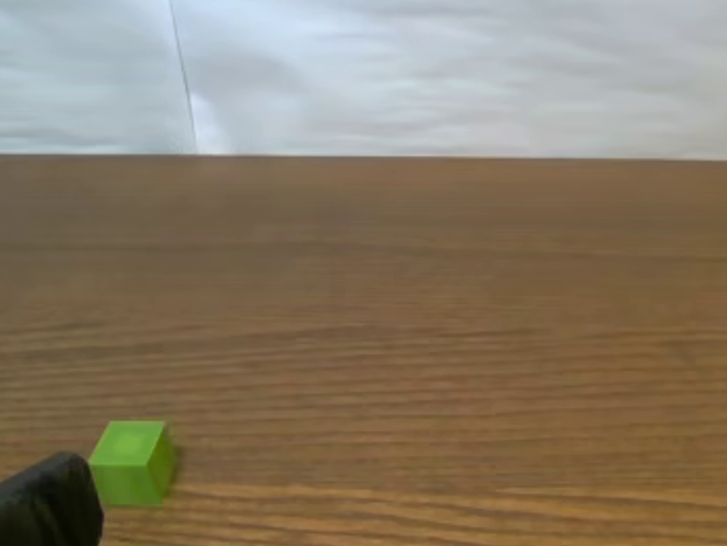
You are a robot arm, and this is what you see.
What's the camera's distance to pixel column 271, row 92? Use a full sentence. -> The z-distance from the camera to pixel column 271, row 92 is 0.622m.
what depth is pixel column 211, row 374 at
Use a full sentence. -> The camera sees pixel column 211, row 374 at a depth of 0.386m.
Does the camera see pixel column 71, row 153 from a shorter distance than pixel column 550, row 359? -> no
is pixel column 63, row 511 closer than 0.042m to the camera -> no
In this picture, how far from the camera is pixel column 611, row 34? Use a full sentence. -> Pixel column 611, row 34 appears at a camera distance of 0.559m.
